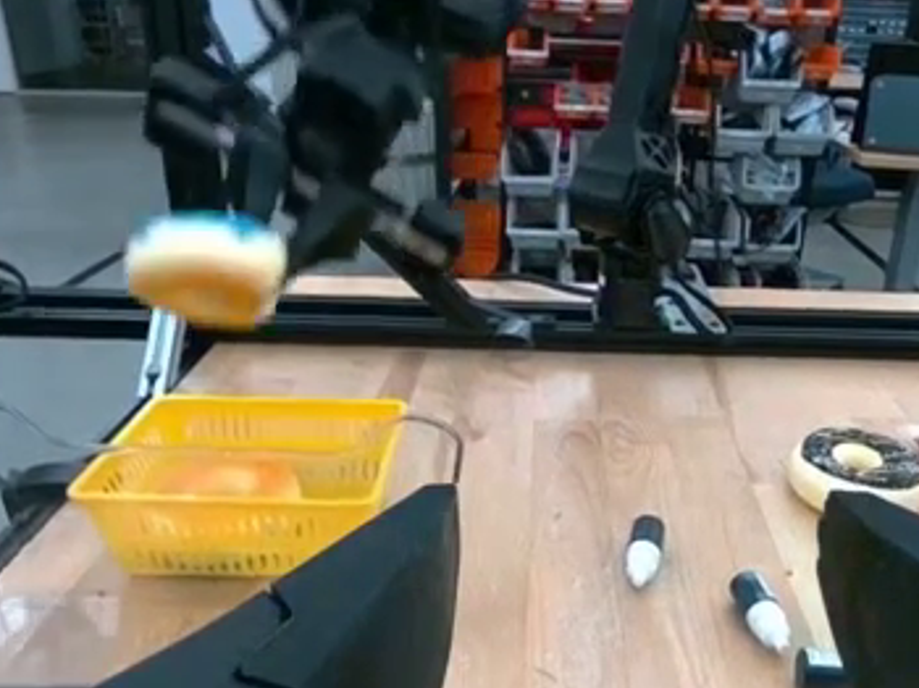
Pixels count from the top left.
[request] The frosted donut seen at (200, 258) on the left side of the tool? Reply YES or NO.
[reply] YES.
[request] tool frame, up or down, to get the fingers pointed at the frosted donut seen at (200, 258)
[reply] Down.
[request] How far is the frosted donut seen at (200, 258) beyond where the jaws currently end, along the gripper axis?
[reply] ~11.1 in.
